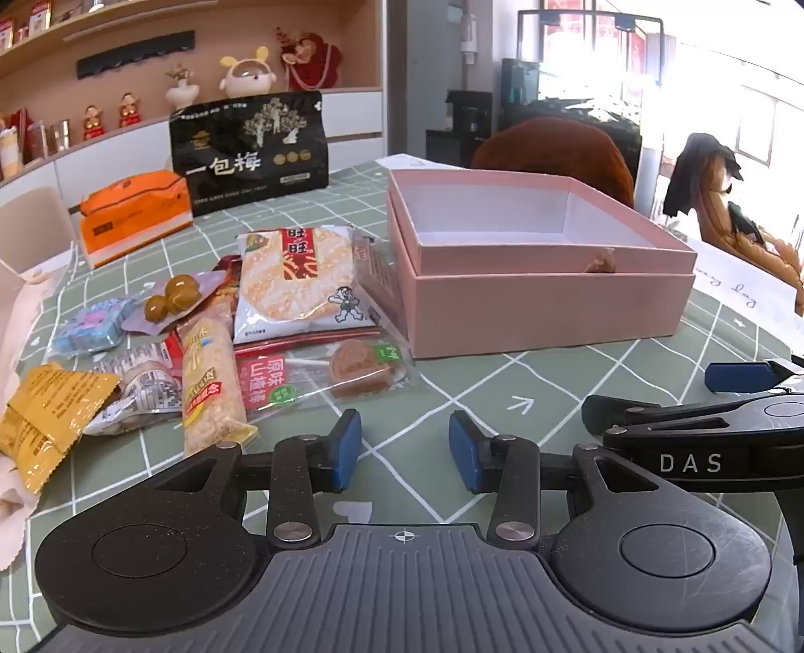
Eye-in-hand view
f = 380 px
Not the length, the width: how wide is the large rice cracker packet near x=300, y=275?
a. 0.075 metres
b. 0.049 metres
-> a
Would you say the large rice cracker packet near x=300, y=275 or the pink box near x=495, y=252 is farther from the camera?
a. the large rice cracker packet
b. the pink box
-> a
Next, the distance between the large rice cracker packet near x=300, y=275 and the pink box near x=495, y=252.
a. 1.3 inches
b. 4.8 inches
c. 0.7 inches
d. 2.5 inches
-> b
